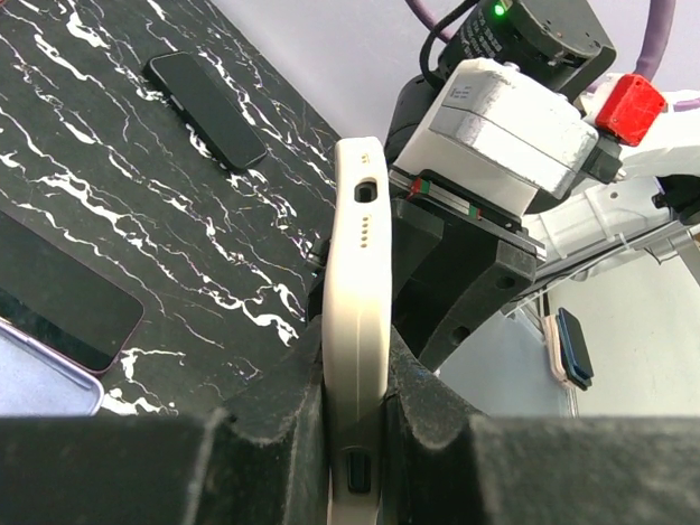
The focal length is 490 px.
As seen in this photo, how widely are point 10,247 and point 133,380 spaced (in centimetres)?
12.6

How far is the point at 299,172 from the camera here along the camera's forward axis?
25.16 inches

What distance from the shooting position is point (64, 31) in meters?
0.466

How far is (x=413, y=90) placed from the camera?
10.76 inches

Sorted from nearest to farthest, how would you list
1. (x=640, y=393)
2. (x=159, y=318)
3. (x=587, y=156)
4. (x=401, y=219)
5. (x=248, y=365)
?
(x=587, y=156), (x=401, y=219), (x=159, y=318), (x=248, y=365), (x=640, y=393)

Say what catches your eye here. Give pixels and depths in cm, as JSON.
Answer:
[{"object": "dark handset", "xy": [19, 279], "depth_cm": 33.6}, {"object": "cream phone case", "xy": [357, 284], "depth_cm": 9.3}]

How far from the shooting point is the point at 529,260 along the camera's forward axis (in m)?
0.196

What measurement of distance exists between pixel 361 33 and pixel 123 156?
398mm

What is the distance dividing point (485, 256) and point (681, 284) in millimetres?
2955

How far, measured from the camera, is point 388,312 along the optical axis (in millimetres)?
91

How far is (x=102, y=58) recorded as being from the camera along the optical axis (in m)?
0.485

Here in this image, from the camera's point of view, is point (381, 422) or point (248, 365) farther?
point (248, 365)

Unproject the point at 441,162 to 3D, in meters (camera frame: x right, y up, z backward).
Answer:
(0.036, 0.038, -0.187)

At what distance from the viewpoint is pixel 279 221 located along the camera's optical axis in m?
0.566

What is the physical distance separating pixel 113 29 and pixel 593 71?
1.615 feet

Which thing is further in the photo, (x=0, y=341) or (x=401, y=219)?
(x=0, y=341)

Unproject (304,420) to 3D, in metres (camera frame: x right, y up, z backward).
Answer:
(-0.007, -0.024, -0.072)

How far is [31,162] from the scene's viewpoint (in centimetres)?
38.6
